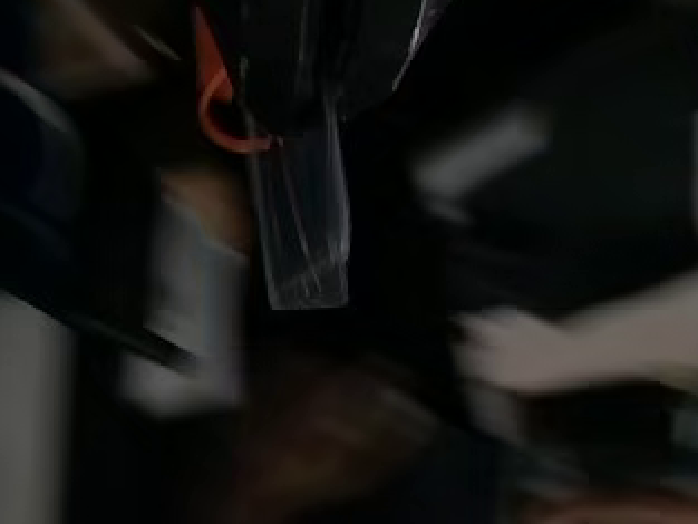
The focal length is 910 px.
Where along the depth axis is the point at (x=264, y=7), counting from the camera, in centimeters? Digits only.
8.0
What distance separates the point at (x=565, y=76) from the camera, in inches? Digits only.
41.3
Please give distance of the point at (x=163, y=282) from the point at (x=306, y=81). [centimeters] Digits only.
94.2
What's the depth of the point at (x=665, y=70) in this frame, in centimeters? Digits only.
102.8
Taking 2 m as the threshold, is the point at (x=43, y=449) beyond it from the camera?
Nope
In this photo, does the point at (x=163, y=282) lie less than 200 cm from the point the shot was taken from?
Yep
